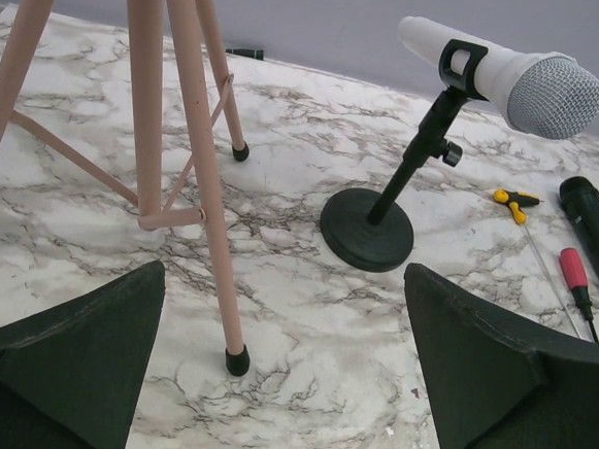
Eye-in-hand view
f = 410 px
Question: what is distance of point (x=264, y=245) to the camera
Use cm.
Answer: 42.5 centimeters from the camera.

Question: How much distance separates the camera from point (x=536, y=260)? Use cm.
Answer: 52.4 centimeters.

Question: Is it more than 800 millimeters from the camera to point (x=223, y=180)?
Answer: Nope.

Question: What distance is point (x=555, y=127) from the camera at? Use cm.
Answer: I'd estimate 22.9 centimeters.

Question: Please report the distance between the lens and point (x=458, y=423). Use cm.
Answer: Estimated at 10.0 centimeters.

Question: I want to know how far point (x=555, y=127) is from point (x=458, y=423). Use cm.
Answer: I get 19.9 centimeters.

